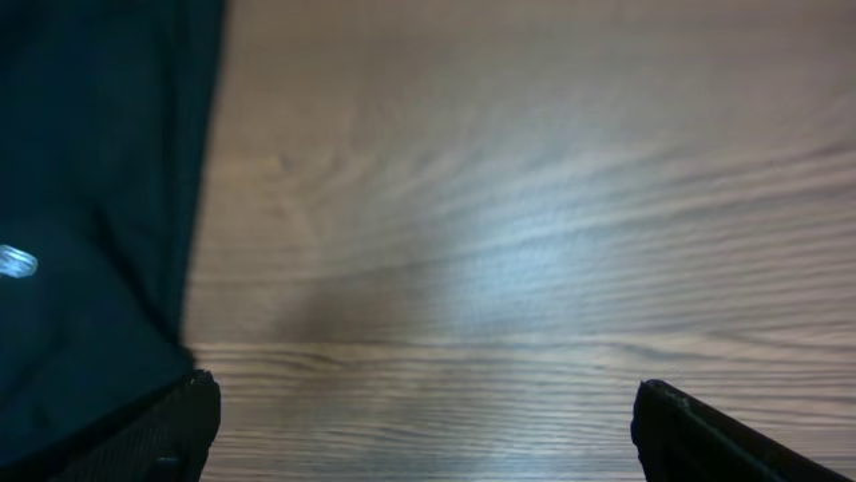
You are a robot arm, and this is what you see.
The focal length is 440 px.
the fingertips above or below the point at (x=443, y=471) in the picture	above
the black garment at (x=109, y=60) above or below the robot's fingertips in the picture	above
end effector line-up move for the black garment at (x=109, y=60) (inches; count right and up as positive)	[-8.4, 2.1]
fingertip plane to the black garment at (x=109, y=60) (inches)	9.5
